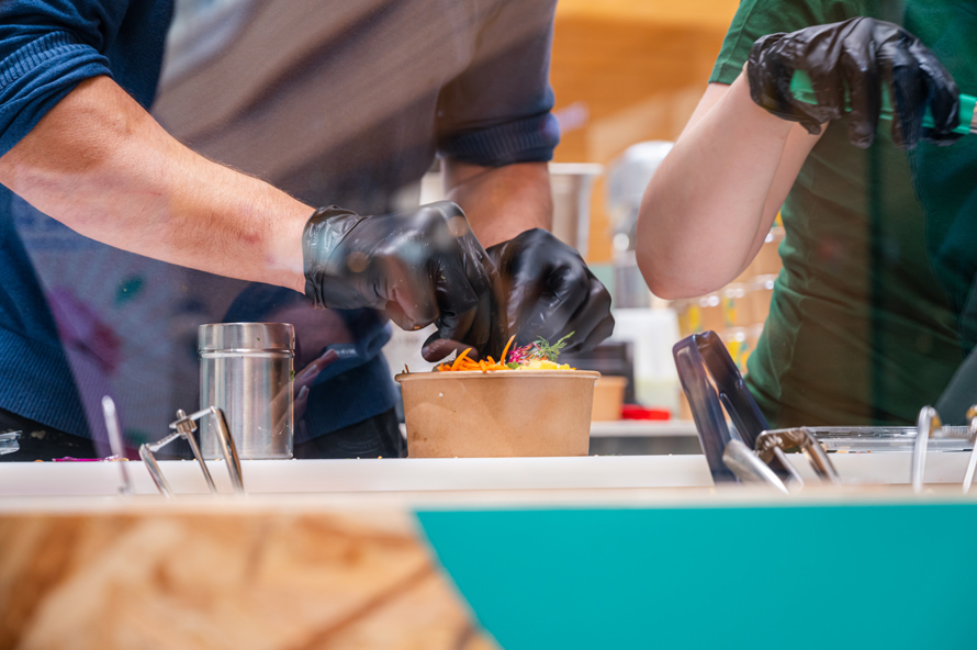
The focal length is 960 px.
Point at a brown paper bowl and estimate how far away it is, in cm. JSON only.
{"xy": [497, 412], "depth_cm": 67.8}
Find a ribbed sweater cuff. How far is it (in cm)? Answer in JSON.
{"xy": [506, 143], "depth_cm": 99.8}
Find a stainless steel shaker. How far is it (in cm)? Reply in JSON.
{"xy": [248, 387], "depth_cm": 71.5}
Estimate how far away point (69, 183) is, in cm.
74.2
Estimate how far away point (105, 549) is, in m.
0.371
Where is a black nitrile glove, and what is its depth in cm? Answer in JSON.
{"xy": [856, 79], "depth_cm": 76.6}
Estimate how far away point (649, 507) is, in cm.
36.1
